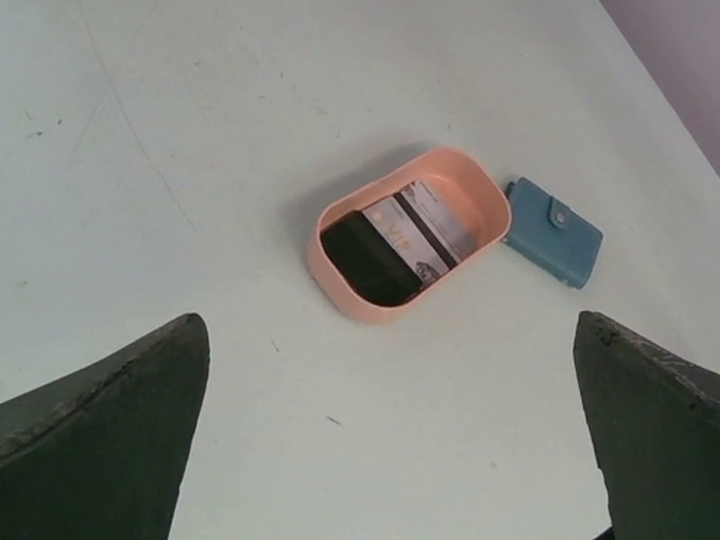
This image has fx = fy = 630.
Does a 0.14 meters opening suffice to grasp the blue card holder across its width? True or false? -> true
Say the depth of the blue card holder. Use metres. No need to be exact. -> 0.60
